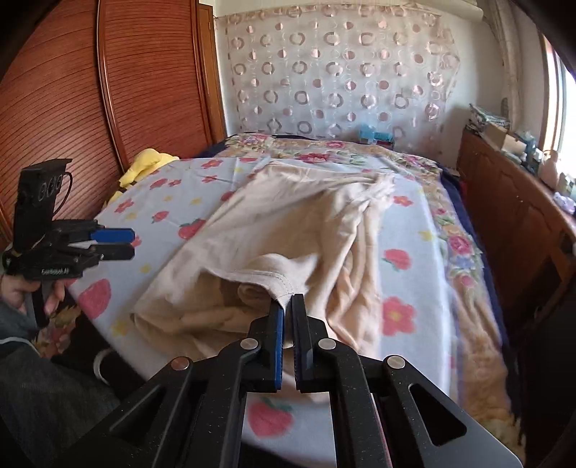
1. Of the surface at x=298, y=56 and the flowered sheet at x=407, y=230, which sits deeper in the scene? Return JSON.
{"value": "surface at x=298, y=56"}
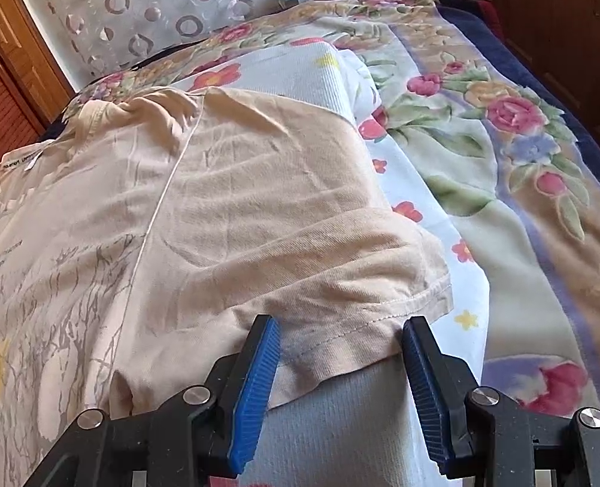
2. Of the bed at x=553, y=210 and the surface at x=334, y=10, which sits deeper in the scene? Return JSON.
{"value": "surface at x=334, y=10"}
